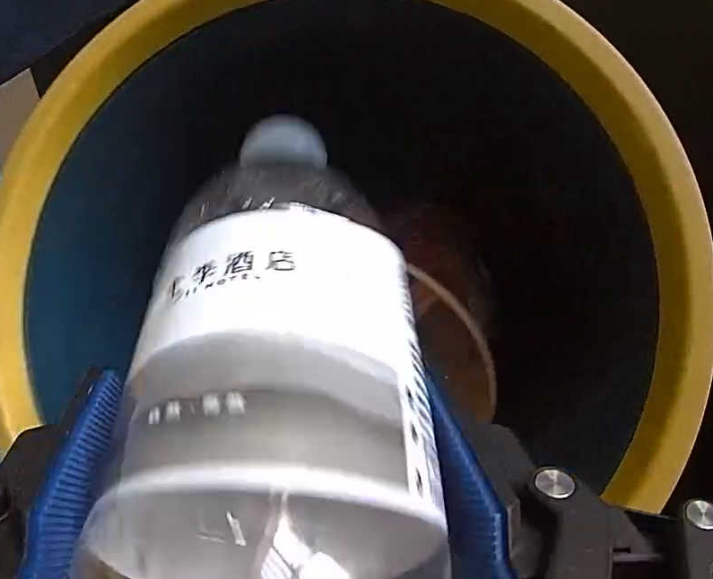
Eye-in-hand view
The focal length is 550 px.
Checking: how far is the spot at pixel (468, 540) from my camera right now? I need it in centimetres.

It's 8.1cm away.

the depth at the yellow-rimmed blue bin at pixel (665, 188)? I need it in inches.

Close to 5.3in.

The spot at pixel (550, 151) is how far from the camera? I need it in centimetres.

Approximately 17.8cm.

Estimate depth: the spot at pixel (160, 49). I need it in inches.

Approximately 6.2in.

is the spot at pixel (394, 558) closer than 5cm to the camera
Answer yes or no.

No.

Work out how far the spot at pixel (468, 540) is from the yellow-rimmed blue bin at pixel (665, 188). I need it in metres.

Estimated: 0.108m.

